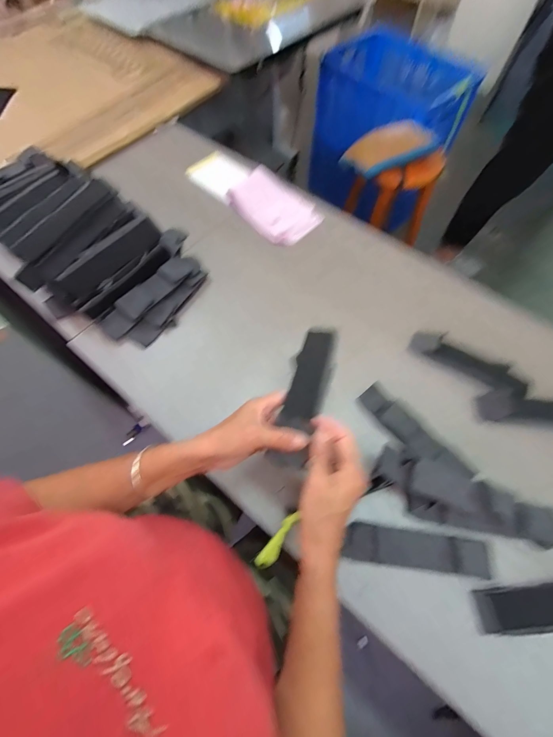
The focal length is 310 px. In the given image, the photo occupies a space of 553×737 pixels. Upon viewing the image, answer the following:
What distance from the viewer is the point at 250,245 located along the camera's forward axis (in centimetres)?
69.3

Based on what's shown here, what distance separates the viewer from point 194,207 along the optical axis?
0.92 meters

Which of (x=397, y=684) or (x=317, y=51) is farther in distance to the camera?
(x=317, y=51)

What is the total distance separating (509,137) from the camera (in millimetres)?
1128

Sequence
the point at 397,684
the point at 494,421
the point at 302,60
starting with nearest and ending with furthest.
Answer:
1. the point at 494,421
2. the point at 397,684
3. the point at 302,60

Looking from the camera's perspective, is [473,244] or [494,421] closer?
[494,421]

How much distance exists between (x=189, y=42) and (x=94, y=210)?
1025 millimetres

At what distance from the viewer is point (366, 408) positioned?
1.684 ft

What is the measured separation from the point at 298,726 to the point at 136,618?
0.18 m

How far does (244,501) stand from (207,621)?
7.37 inches

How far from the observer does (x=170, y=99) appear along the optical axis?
0.91m

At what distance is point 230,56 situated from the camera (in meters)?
1.13

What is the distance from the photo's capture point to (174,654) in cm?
22.6

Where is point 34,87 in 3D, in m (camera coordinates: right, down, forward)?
(-0.748, -0.869, 0.967)

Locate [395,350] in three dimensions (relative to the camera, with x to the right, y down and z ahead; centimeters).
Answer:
(22.6, -3.4, 59.5)

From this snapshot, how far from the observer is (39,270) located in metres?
0.54

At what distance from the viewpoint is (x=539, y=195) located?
1.33m

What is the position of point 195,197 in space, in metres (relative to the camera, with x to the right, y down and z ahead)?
(-0.231, -0.489, 0.896)

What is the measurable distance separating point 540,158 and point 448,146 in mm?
387

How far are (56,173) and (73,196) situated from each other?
0.12 meters

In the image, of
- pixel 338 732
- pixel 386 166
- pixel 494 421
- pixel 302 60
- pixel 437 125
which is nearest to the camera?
pixel 338 732

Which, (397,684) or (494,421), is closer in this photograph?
(494,421)

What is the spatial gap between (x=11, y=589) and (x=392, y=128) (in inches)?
55.95
